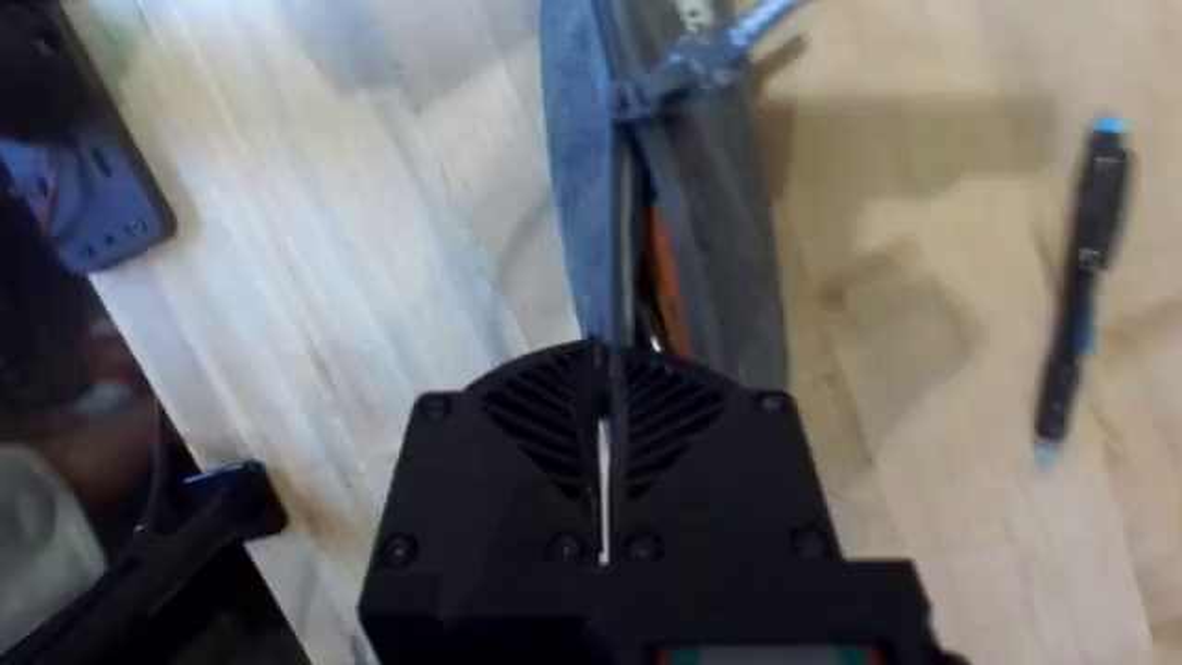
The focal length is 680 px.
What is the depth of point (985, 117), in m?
0.273
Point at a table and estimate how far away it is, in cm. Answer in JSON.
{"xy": [370, 278], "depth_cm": 34.0}
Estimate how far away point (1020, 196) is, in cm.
27.8
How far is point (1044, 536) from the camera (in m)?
0.310
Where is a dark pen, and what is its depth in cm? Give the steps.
Pixel: (1083, 278)
Edge pixels: (1051, 461), (1115, 119)
Span in pixels = sqrt((1115 - 1051)^2 + (461 - 119)^2) = 348 px
Real span: about 14.6 cm
Distance from the camera = focal length * real span / span in pixels = 680 * 14.6 / 348 = 28.5 cm
